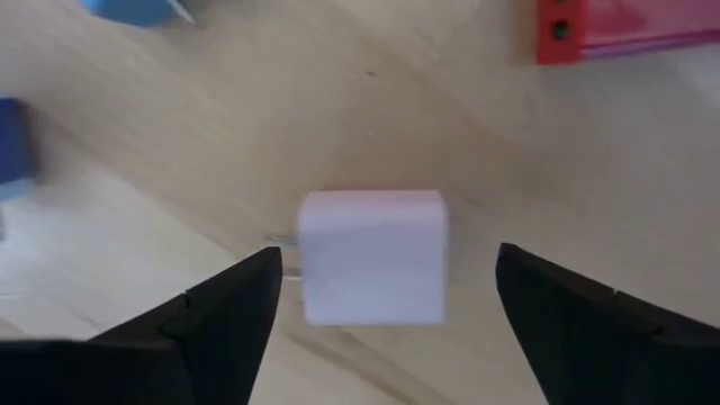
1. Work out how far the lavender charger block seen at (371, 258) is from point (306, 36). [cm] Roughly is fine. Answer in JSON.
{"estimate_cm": 7}
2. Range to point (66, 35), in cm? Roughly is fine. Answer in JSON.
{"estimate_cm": 12}
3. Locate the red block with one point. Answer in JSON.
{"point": [624, 28]}
